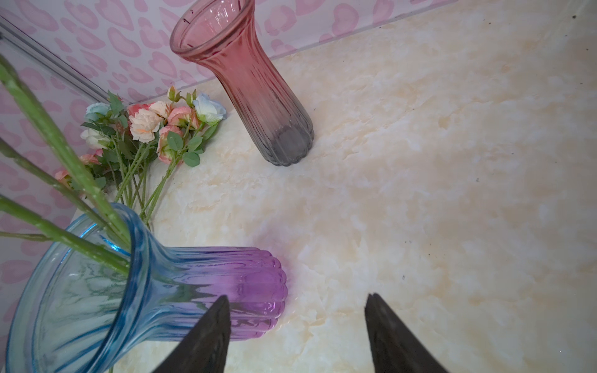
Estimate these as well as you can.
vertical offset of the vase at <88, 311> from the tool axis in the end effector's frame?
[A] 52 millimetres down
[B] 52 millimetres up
[A]

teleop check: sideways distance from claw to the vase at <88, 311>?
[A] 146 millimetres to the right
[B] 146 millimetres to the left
[B]

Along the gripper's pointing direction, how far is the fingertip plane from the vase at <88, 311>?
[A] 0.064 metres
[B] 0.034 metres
[B]

